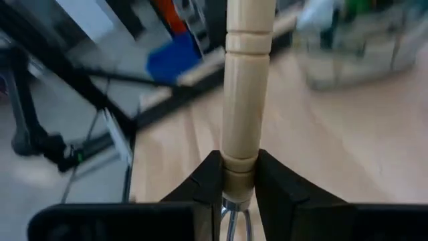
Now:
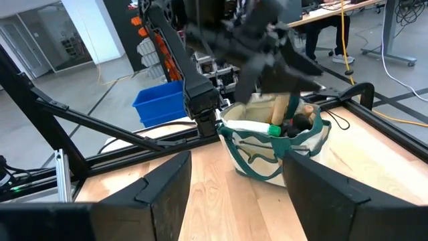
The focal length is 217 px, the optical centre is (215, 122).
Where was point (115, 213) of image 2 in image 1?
on the gripper
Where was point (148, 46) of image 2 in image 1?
[142, 5]
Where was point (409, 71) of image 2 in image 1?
out of view
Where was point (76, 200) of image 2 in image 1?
[136, 151]
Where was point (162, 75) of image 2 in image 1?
[165, 33]
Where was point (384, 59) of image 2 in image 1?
out of view
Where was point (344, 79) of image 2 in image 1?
out of view
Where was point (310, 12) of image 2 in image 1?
out of view
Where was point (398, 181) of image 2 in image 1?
out of view
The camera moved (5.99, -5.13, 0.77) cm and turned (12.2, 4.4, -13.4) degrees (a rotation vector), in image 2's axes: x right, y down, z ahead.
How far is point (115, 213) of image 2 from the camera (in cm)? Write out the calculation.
Same point in image 1: it moves with the camera, so can't triangulate
Depth by eye ≈ 4.2 cm
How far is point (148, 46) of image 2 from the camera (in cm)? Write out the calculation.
Same point in image 1: (142, 5)
Lens distortion: small
Corrected for the turn = (142, 5) rotated by (-12.2, -4.4, 13.4) degrees = (153, 43)
Shift in x = 153 - 148 = 5 px, too small to triangulate
Depth by eye ≈ 255.5 cm
